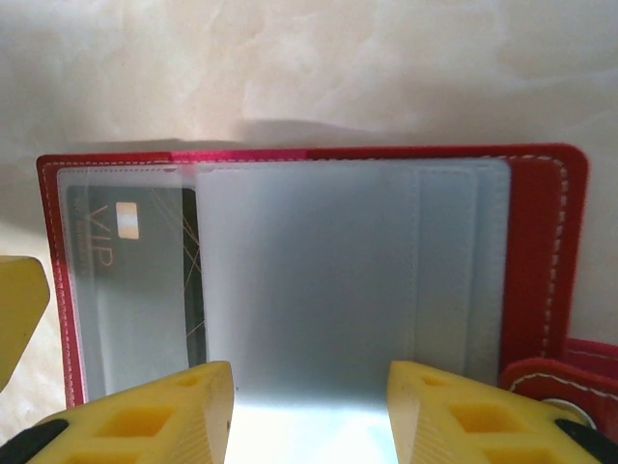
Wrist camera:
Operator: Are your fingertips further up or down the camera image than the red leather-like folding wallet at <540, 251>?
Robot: The fingertips are further down in the camera image.
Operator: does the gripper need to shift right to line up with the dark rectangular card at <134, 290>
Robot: No.
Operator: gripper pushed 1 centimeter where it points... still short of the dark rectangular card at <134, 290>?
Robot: Yes.
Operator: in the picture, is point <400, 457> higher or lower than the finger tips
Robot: In the picture, point <400, 457> appears lower than the finger tips.
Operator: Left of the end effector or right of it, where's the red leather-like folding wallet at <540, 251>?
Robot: That's right.
